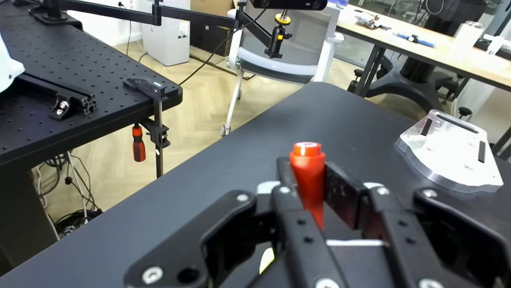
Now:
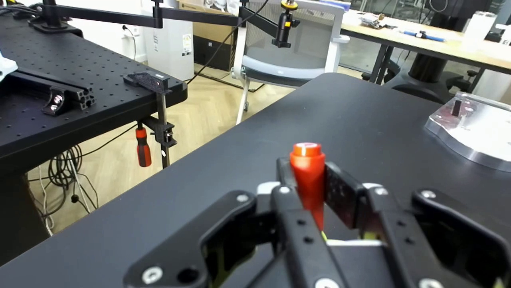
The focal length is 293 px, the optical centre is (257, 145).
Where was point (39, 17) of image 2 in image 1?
[40, 6]
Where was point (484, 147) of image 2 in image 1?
[441, 168]
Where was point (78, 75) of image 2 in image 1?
[80, 75]
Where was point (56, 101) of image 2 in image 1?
[61, 106]
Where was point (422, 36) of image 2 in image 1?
[414, 40]
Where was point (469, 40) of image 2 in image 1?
[458, 47]
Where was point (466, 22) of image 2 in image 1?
[459, 26]
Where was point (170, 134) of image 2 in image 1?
[164, 136]
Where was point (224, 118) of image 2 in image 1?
[217, 105]
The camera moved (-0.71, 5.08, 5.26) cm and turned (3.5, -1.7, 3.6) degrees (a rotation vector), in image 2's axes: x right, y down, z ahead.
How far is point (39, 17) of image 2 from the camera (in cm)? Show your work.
Match in image 1: (40, 6)
Lens distortion: small
With the camera's turn undone = (40, 6) rotated by (-3.5, 1.7, -3.6) degrees = (51, 43)
Disparity in y = 43 - 17 = 26 px
Pixels from centre = 43 - 145 = -102 px
Depth = (focal length · move down - pixels from centre · move ahead) / disparity = (293 · 5.08 - (-102) · 5.26) / 26 = (1488.44 - (-536.52)) / 26 = 2024.96 / 26 = 77.9 cm
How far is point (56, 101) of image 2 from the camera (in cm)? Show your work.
Match in image 1: (61, 106)
Lens distortion: small
With the camera's turn undone = (61, 106) rotated by (-3.5, 1.7, -3.6) degrees = (73, 136)
Disparity in y = 136 - 101 = 35 px
Pixels from centre = 136 - 145 = -9 px
Depth = (focal length · move down - pixels from centre · move ahead) / disparity = (293 · 5.08 - (-9) · 5.26) / 35 = (1488.44 - (-47.34)) / 35 = 1535.78 / 35 = 43.9 cm
